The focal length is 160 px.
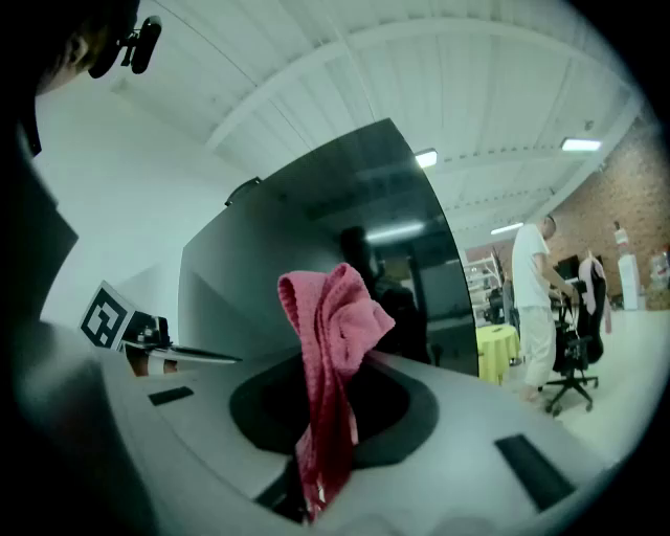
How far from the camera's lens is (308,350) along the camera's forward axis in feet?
0.250

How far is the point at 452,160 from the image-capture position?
4.877 ft

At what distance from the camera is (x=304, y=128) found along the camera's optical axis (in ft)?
3.882

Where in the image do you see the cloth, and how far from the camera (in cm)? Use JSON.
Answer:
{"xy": [330, 344], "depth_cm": 7.9}

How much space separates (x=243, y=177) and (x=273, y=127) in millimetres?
641

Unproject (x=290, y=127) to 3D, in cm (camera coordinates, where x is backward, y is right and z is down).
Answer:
(-115.4, -43.3, -130.8)

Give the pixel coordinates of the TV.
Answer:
[335,231]

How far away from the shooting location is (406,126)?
1.163 meters

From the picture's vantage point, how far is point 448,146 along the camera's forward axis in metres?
1.307

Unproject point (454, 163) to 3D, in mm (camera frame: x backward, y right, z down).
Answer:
(-1527, 1501, -1329)

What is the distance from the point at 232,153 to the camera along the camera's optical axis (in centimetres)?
127.9

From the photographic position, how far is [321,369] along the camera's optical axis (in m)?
0.075

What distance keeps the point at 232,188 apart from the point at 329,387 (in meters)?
1.854

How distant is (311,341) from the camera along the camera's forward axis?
0.261ft

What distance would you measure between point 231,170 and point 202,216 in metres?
0.666

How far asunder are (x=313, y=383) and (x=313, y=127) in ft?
5.845
